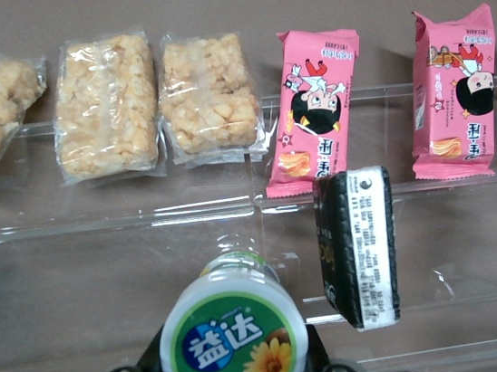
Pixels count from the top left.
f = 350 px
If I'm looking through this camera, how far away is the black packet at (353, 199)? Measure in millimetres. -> Maybe 158 mm.
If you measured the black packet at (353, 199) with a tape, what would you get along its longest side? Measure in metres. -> Looks like 0.07 m.
